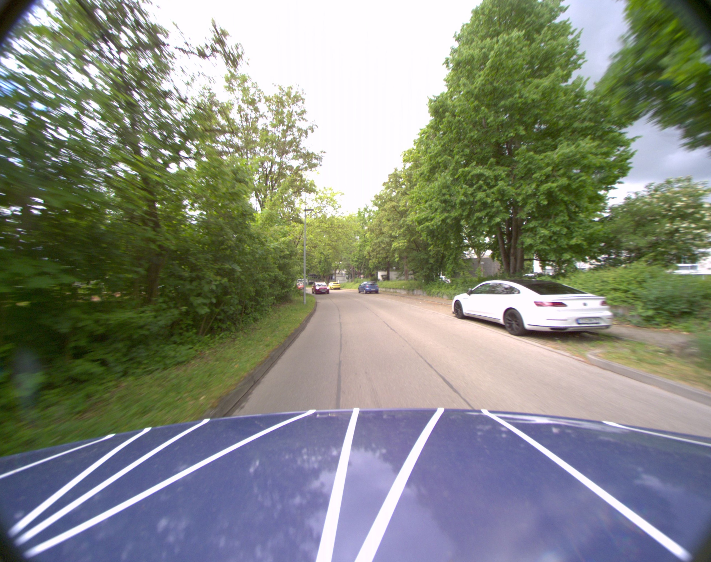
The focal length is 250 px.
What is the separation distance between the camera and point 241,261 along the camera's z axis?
24.1ft

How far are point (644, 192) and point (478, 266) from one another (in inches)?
1991

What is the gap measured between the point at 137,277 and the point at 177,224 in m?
1.04

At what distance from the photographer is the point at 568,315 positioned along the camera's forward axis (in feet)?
17.3

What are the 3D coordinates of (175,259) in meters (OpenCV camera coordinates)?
(-4.25, -0.57, 5.84)

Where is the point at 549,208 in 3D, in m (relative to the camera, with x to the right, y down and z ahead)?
(7.89, -3.08, 10.23)

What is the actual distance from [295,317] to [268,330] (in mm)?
3407

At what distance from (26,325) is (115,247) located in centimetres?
142

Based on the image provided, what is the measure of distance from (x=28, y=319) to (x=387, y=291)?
28.9 meters

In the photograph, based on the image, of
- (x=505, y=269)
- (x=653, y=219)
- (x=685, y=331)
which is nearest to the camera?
(x=685, y=331)

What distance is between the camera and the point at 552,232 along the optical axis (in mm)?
9818

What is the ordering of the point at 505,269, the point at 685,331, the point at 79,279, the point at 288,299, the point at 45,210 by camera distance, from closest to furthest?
the point at 45,210 < the point at 79,279 < the point at 685,331 < the point at 505,269 < the point at 288,299

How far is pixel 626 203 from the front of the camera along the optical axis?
9.45m

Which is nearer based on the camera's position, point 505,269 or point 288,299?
point 505,269

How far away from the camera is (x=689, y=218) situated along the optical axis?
899 centimetres

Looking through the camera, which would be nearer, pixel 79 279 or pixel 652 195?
pixel 79 279

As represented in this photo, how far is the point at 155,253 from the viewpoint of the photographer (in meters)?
3.73

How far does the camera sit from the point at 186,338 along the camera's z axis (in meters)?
5.56

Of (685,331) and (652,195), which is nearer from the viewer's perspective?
(685,331)

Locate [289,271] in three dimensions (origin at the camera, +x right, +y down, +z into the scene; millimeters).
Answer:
(-4747, -869, 17550)

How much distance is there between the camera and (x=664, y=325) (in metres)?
6.24

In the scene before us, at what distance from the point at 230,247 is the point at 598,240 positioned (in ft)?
41.0

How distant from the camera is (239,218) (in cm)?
529
